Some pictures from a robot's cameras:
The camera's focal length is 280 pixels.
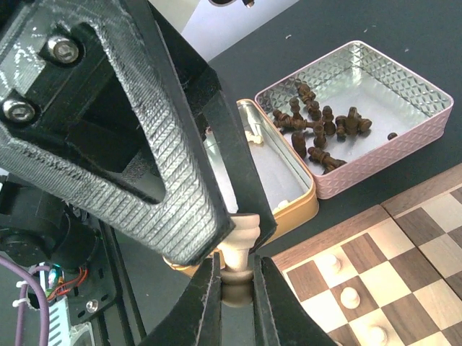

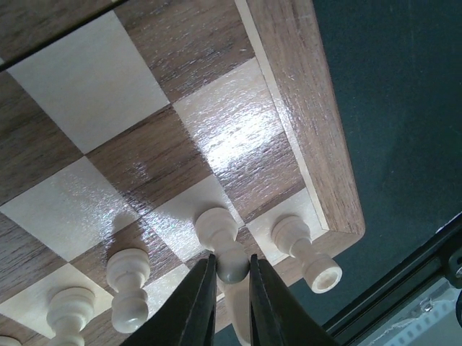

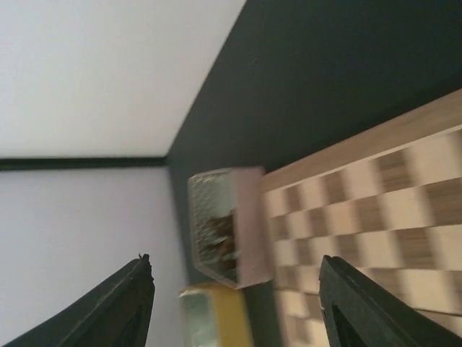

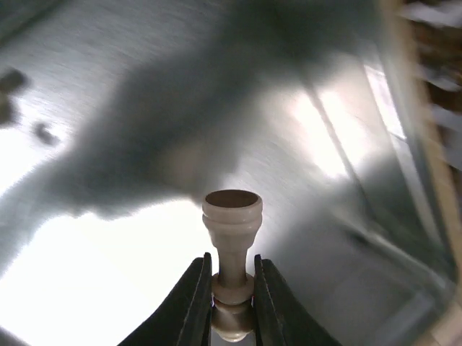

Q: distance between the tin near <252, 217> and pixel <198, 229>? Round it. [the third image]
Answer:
~18 cm
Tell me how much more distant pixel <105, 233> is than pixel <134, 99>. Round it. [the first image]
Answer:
~35 cm
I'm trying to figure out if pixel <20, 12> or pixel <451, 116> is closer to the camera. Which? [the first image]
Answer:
pixel <20, 12>
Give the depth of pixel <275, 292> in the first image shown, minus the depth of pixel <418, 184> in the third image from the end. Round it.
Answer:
-12 cm
